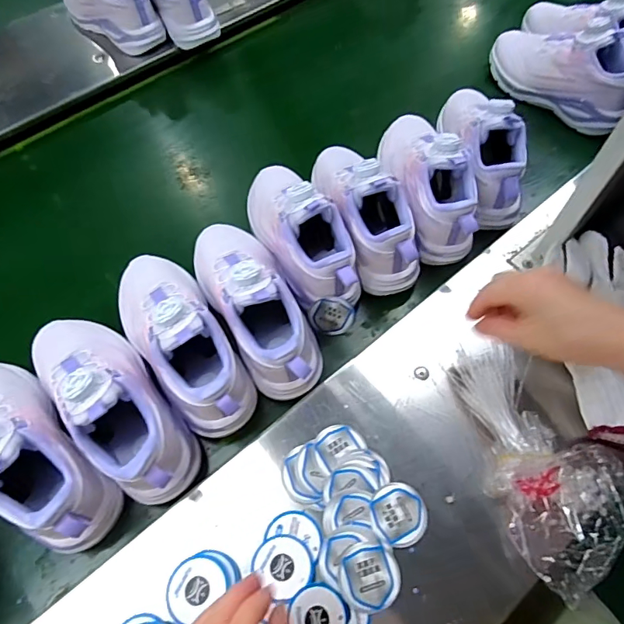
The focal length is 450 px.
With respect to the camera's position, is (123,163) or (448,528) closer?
(448,528)

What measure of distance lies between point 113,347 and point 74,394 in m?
0.09

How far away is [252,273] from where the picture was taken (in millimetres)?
417

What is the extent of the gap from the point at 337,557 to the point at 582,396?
256 millimetres

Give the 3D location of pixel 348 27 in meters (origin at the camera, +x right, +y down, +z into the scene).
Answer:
(0.066, -0.510, 0.813)

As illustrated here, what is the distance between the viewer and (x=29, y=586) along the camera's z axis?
15.79 inches

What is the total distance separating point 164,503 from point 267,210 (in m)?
0.32

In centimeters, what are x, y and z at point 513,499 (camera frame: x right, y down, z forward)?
(16.7, 15.6, 37.7)

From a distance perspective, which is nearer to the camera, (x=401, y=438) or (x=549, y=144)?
(x=401, y=438)

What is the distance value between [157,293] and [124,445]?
150 mm

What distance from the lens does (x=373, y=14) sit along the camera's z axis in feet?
2.71

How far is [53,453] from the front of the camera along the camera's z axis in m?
0.37

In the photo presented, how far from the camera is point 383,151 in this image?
0.59 meters

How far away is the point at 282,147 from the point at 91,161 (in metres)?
0.27

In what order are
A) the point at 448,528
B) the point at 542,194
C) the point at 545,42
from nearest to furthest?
the point at 448,528 < the point at 542,194 < the point at 545,42

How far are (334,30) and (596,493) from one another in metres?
0.80

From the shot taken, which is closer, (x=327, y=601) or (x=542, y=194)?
(x=327, y=601)

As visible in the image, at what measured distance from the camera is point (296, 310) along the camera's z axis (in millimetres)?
435

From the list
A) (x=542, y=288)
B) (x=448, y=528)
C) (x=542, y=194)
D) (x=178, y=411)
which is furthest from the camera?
(x=542, y=194)

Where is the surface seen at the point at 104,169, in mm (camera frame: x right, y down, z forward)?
(-293, -201, 641)

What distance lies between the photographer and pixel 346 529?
38.1 cm

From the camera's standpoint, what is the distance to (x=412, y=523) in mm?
383

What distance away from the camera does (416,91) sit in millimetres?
703
